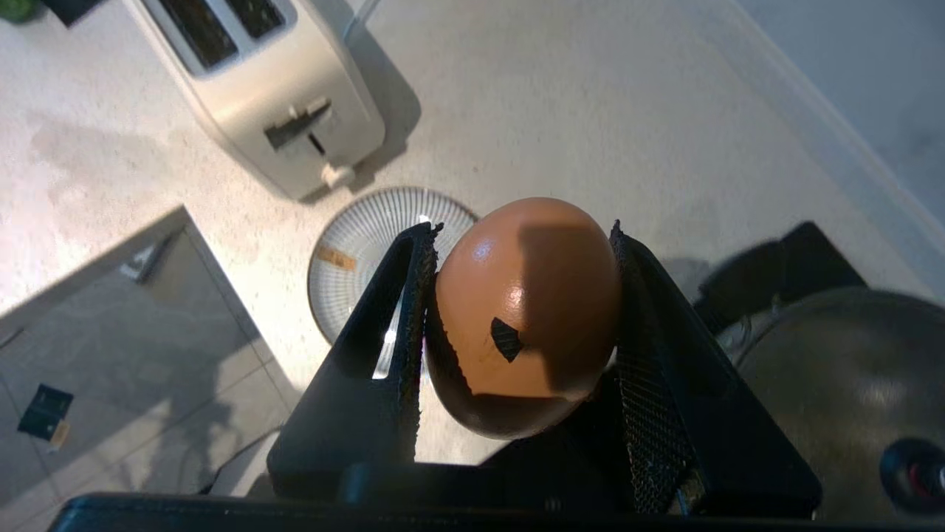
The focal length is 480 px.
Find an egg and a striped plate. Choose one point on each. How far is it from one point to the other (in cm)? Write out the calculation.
Egg: at (526, 317), depth ≈ 9.1 cm
Striped plate: at (369, 250), depth ≈ 47.9 cm
Difference in the image plane ≈ 12.0 cm
Depth difference = 47.9 - 9.1 = 38.8 cm
Straight-line distance = sqrt(difference in the image plane^2 + depth difference^2) = sqrt(12.0^2 + 38.8^2) = 40.6 cm
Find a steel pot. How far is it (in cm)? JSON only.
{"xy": [834, 392], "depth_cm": 35.1}
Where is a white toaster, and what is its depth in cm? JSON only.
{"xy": [274, 96], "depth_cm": 35.0}
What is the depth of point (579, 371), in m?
0.099
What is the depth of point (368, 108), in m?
0.417
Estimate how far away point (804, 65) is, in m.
0.449
